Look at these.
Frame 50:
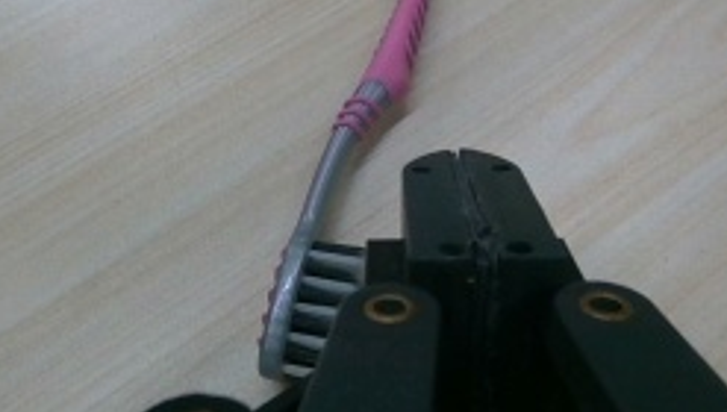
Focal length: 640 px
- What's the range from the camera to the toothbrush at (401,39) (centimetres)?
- 15.9 centimeters
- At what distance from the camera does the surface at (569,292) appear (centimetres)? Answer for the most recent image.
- 7.2 centimeters
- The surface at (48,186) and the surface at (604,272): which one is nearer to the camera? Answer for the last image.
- The surface at (604,272)
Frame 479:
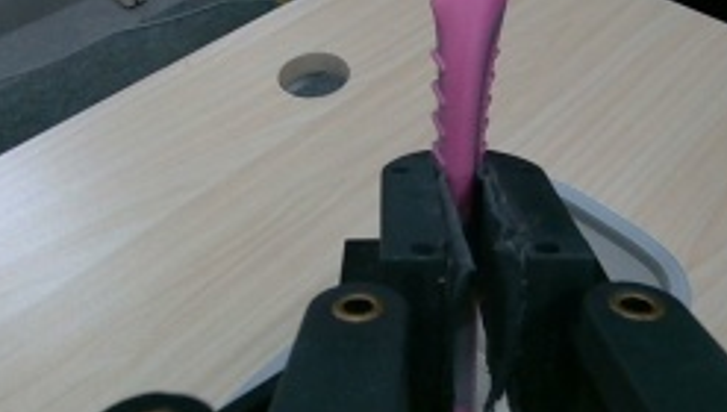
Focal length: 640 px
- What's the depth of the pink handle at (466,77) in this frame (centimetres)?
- 8.9 centimeters
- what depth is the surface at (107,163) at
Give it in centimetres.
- 39.9 centimeters
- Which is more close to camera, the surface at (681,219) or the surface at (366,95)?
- The surface at (681,219)
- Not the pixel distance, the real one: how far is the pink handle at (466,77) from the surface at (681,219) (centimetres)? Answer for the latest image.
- 30.6 centimeters
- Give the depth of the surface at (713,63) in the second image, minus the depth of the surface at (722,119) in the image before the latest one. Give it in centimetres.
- 27.7 centimeters
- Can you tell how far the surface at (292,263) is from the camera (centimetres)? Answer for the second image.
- 34.4 centimeters
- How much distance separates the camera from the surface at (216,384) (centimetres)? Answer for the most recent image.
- 30.4 centimeters
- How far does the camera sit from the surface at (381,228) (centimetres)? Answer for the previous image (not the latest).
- 14.6 centimeters
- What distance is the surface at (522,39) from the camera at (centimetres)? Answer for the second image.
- 45.3 centimeters
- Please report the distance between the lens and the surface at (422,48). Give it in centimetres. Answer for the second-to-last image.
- 16.5 centimeters
